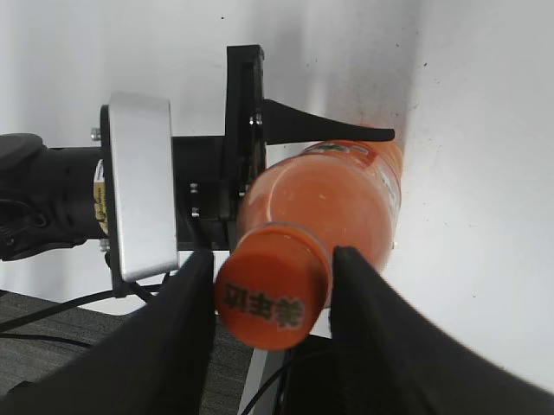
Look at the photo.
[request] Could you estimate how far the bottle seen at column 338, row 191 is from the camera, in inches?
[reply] about 5.6 in
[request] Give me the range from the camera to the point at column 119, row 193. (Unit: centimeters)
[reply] about 15.5 cm
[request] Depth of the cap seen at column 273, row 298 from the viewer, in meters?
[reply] about 0.106 m
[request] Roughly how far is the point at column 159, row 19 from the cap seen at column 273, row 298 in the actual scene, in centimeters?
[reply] about 32.4 cm
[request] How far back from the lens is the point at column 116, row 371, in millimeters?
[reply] about 66 mm
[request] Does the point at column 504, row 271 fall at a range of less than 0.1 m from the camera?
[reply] no
